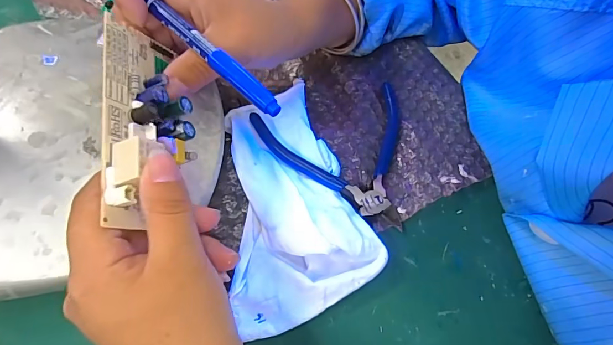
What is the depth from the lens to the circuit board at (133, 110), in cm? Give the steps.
Opposite edges: (110, 11), (108, 229)
Real size parallel to the image plane: about 10.8 cm
Apparent size = sqrt((110 - 108)^2 + (229 - 11)^2) = 218 px
Focal length: about 380 px
Depth = focal length * real size / apparent size = 380 * 10.8 / 218 = 18.8 cm
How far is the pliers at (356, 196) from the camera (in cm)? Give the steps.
Opposite edges: (250, 122), (400, 122)
Real size parallel to the image plane: about 10.8 cm
Apparent size = 400 - 250 = 150 px
Depth = focal length * real size / apparent size = 380 * 10.8 / 150 = 27.4 cm
